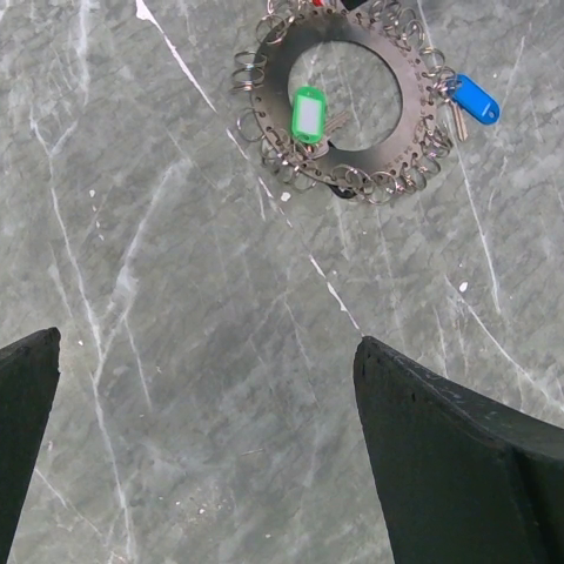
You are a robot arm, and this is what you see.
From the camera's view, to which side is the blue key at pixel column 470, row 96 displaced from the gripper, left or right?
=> Right
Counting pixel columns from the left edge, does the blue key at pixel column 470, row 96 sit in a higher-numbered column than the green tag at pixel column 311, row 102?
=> Yes
